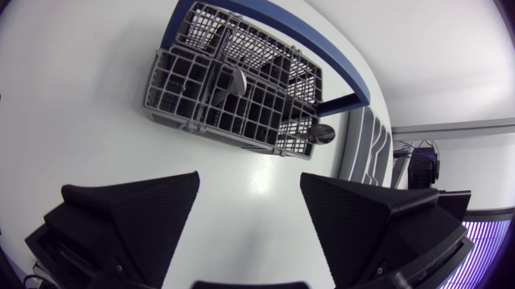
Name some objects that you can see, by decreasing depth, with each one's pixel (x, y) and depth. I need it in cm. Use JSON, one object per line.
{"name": "metal spoon", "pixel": [320, 133], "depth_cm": 22.7}
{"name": "gray cutlery basket", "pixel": [223, 78], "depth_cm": 19.1}

